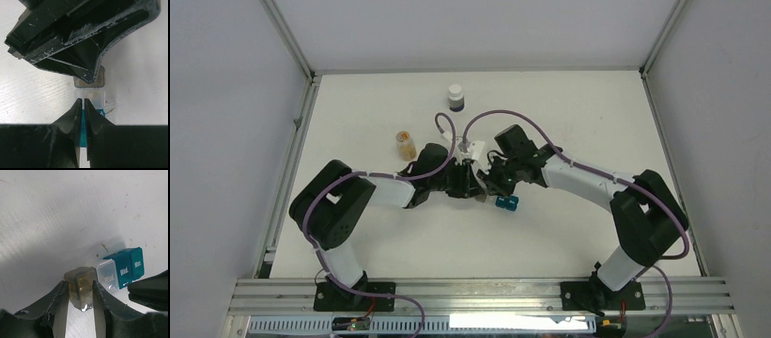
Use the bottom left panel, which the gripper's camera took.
The sideways correction needed to align the end effector with the teal-blue box at <129, 265> is 2.3 inches right.
The grey-brown cup at <82, 283> lies roughly 0.3 inches from the fingertips.
For the fingertips to be even with the teal-blue box at <129, 265>, the arm must advance 1.5 inches.
